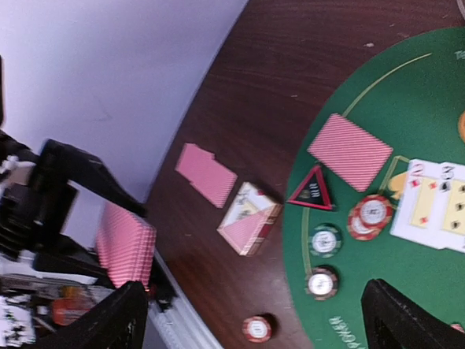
Which side should I shove the triangle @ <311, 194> from, left or right, so it slides out of the frame across the closer side edge?
left
Suppose the left side of the image were blacked out. Would the face-up card @ <464, 187> be hidden?
no
Would a camera move just long enough to touch the face-up card @ <464, 187> be too short to touch the triangle?
yes
If a tool must reach the face-up card @ <464, 187> from the side facing the triangle, is that right or left, from the camera's view?
left
First claim: the triangle is nearer the camera than the face-up card @ <464, 187>. Second claim: the face-up card @ <464, 187> is nearer the camera than the triangle. Which is false, the first claim or the second claim?
the first claim
